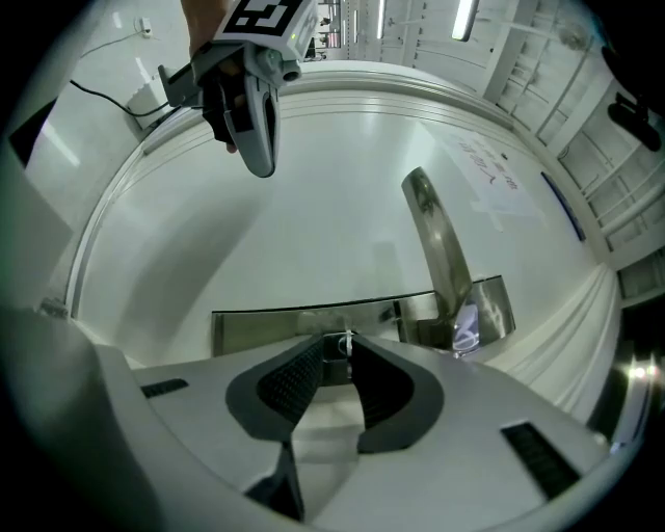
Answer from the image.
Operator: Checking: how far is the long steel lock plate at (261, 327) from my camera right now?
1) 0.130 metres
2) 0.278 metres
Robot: 1
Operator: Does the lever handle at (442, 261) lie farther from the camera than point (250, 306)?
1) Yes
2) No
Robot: 2
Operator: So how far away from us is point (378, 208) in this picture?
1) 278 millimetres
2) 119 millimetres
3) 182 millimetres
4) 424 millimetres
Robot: 3
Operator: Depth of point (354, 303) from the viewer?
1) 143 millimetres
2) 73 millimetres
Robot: 1
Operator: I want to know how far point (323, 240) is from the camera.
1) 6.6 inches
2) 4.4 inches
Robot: 1
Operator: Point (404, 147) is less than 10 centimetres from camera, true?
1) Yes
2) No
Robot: 2
